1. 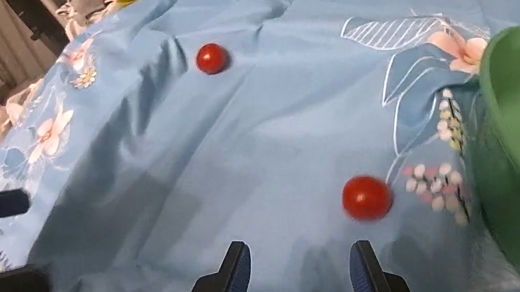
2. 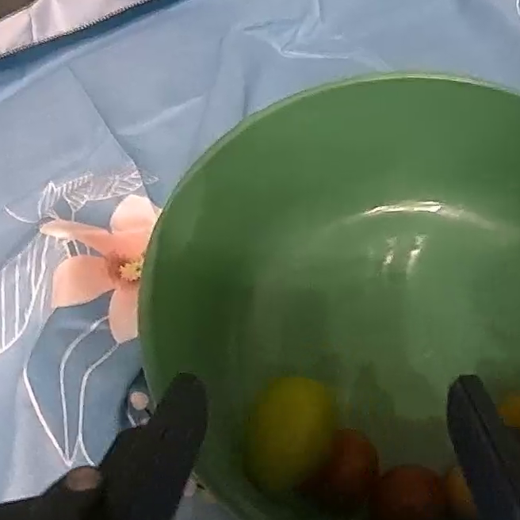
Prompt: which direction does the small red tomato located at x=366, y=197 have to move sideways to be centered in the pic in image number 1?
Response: left

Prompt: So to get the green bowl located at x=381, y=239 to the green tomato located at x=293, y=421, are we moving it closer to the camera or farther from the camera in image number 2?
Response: closer

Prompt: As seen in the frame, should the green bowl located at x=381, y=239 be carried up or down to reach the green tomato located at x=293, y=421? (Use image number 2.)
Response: down

